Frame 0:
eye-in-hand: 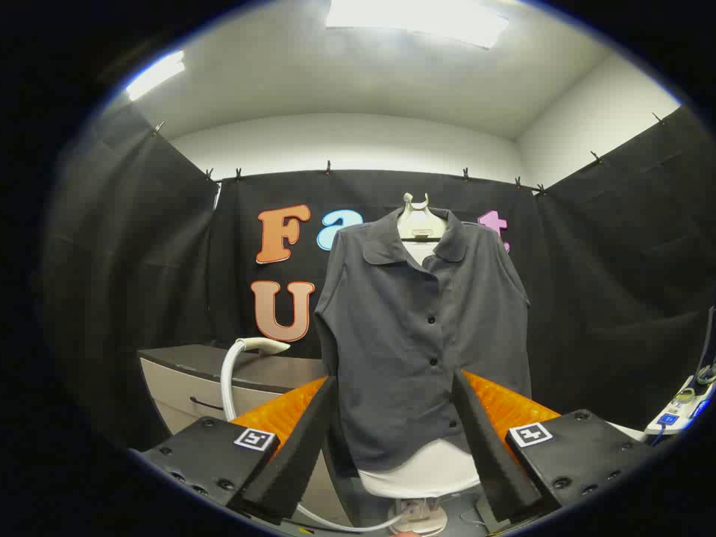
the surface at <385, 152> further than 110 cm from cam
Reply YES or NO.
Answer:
YES
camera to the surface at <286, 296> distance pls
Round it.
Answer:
~114 cm
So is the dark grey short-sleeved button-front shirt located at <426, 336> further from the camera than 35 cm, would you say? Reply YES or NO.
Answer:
YES
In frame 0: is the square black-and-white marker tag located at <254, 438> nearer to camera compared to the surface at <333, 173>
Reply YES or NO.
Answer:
YES
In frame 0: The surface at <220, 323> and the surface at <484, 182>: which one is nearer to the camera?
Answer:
the surface at <220, 323>
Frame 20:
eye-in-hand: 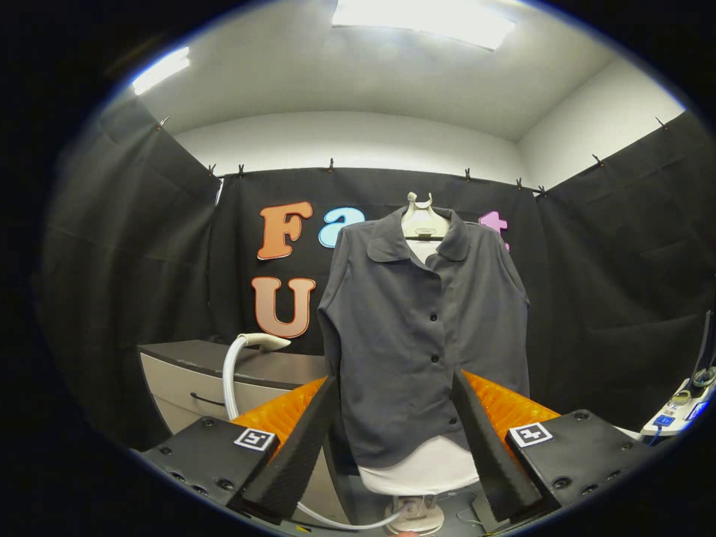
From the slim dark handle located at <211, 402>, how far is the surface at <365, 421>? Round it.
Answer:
~36 cm
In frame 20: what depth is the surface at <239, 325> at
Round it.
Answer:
~114 cm
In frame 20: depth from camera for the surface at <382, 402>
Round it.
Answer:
~41 cm
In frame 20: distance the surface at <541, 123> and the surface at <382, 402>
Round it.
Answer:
~311 cm
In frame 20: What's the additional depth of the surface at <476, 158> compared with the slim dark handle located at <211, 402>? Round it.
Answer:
~154 cm
